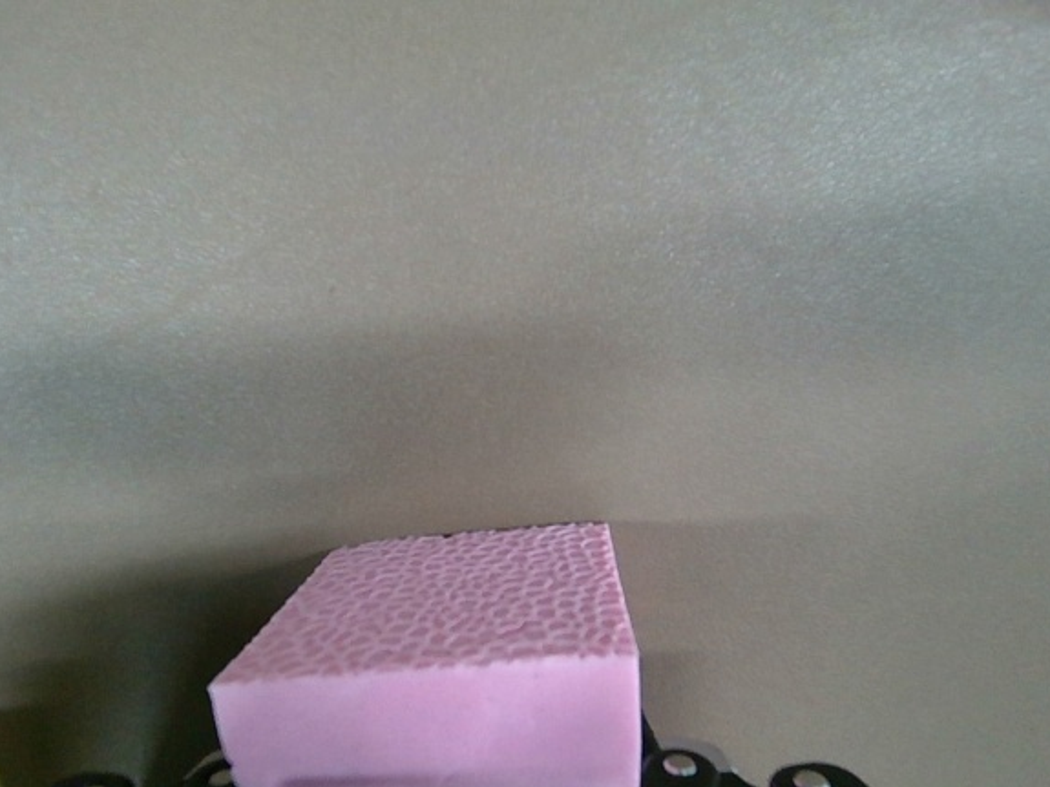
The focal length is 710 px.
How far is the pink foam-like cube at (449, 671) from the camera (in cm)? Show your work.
True size ≈ 5.7 cm
Opposite edges: (223, 671), (638, 671)
Size in pixels = 638 - 223 = 415 px
Depth = focal length · true size / size in pixels = 710 · 5.7 / 415 = 9.8 cm
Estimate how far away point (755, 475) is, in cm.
15.2
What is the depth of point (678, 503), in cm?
15.4
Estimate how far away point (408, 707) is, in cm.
9.3
